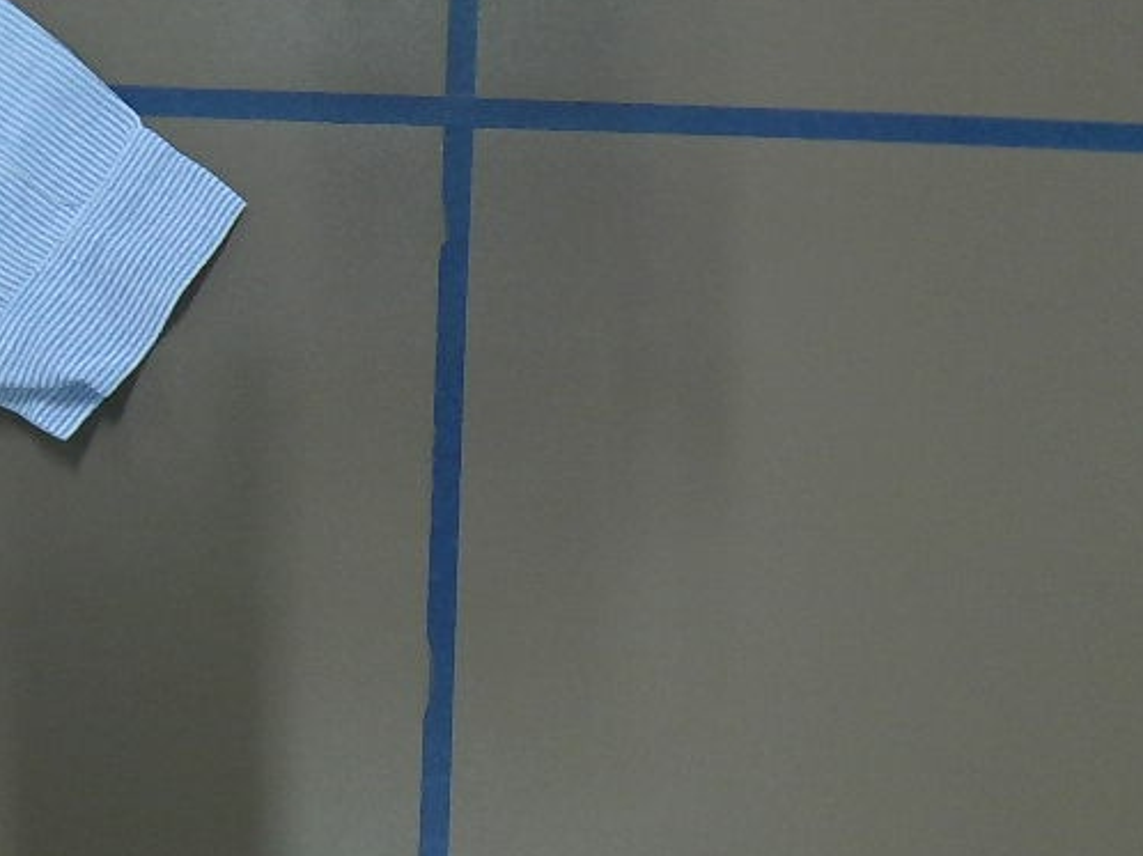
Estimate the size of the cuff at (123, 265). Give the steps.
Physical size ≈ 10.2 cm
Edges: (17, 412), (197, 165)
Size in the image = √((197 − 17)² + (412 − 165)²) = 306 px
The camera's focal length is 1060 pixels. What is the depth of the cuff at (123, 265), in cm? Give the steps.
Distance from the camera = focal length × physical size ÷ size in the image = 1060 × 10.2 ÷ 306 = 35.3 cm
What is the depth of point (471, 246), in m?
0.36
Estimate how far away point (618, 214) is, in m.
0.36
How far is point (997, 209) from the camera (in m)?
0.36
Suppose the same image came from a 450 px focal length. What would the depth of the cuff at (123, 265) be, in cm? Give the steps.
Distance from the camera = focal length × physical size ÷ size in the image = 450 × 10.2 ÷ 306 = 15.0 cm
